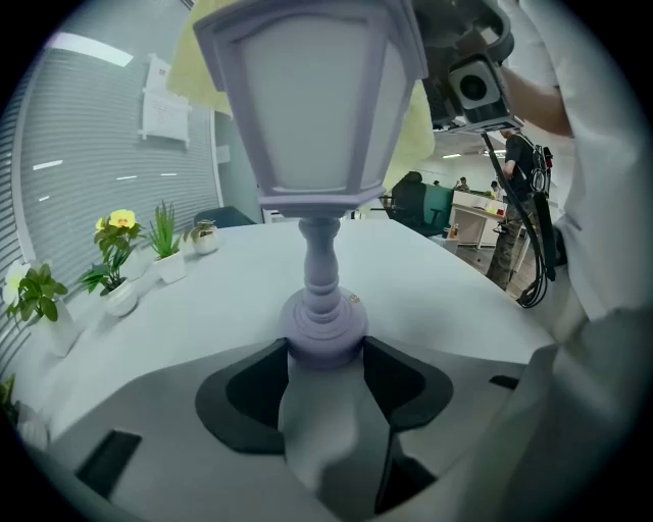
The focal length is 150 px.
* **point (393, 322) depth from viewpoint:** 0.137 m
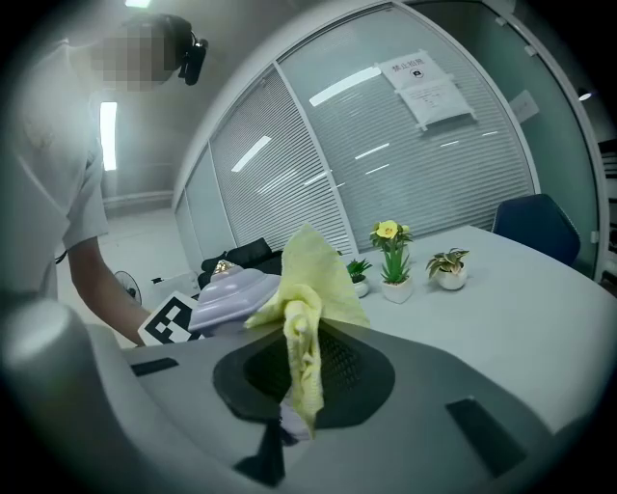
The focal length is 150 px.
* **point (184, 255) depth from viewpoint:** 2.503 m
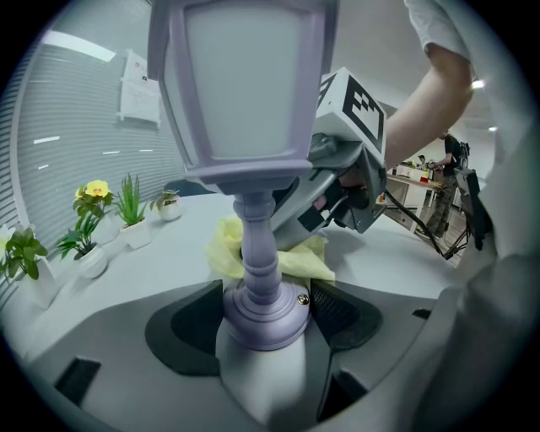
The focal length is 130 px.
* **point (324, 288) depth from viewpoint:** 0.068 m
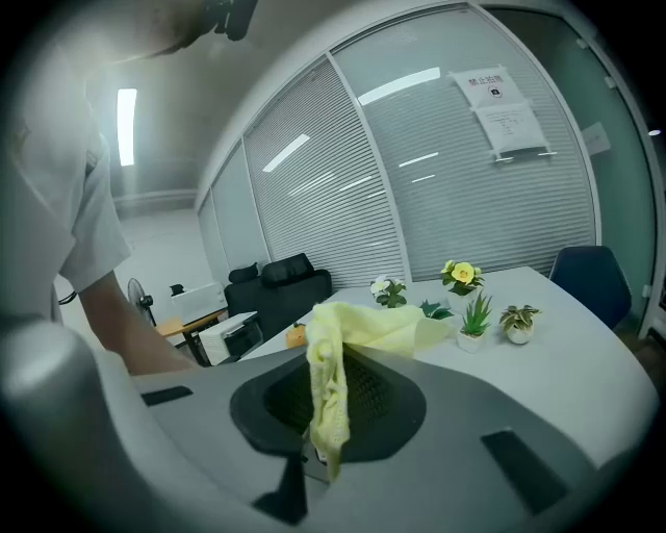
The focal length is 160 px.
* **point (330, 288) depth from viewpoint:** 0.955 m
